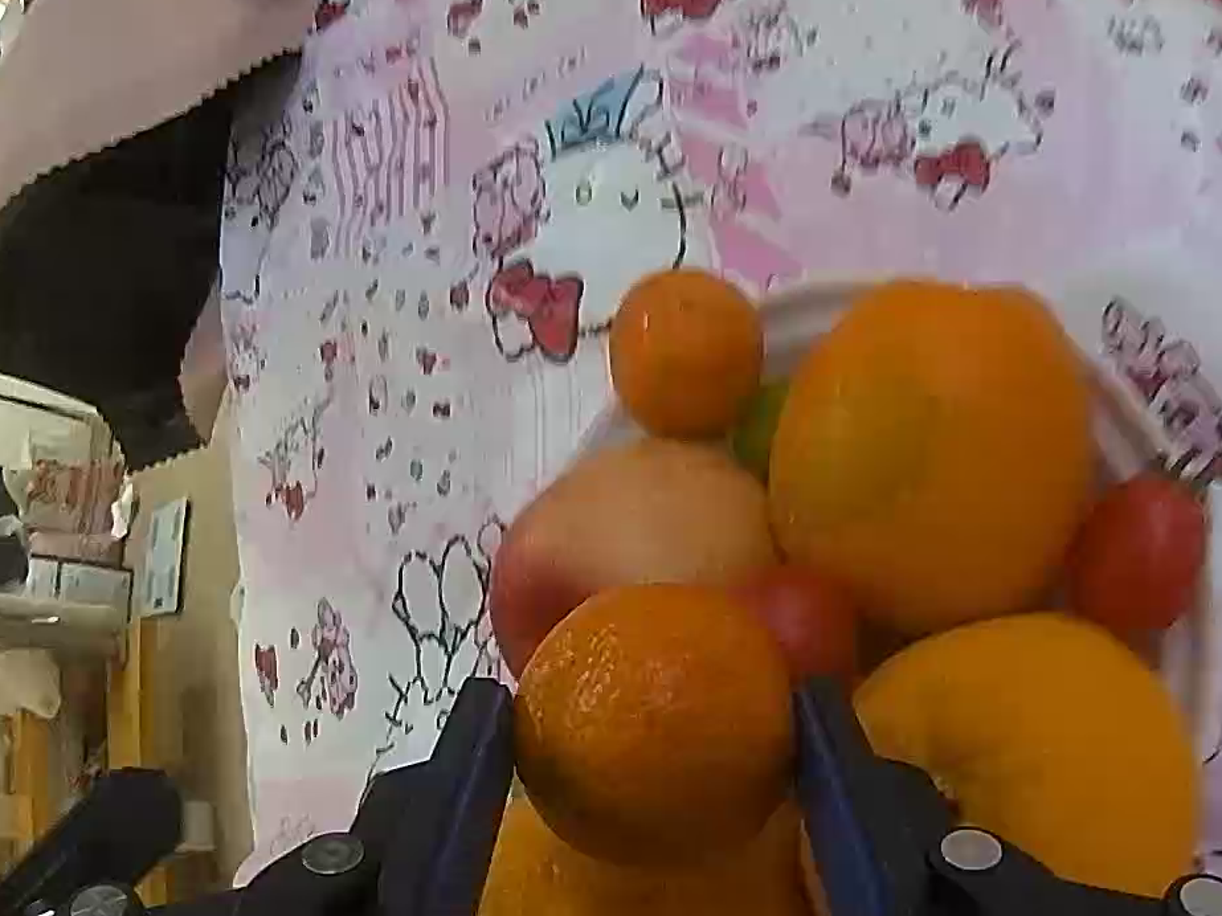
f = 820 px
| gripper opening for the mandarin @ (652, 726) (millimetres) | 40 |
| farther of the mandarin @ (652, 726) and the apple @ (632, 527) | apple |
